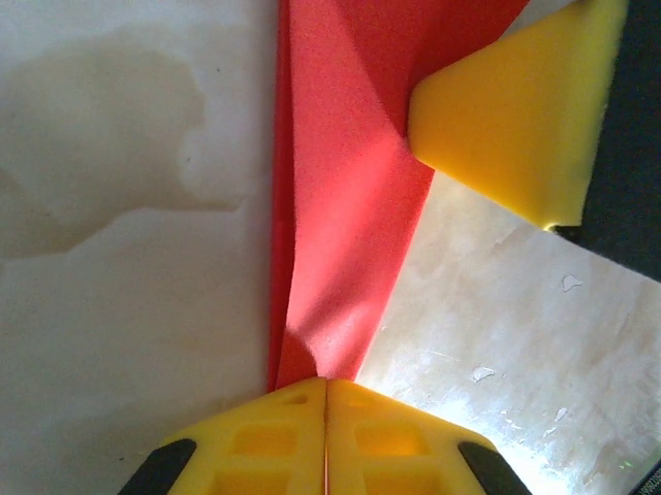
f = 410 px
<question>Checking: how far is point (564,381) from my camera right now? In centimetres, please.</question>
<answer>About 17.6 centimetres from the camera.</answer>
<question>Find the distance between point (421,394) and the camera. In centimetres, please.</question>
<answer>The camera is 11.9 centimetres from point (421,394).</answer>
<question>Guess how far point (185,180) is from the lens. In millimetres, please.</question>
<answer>Around 66 millimetres.</answer>
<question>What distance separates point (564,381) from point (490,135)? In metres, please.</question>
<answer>Roughly 0.154 metres in a straight line.</answer>
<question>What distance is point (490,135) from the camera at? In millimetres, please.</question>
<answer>Around 68 millimetres.</answer>
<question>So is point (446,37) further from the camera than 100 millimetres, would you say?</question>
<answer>nope</answer>
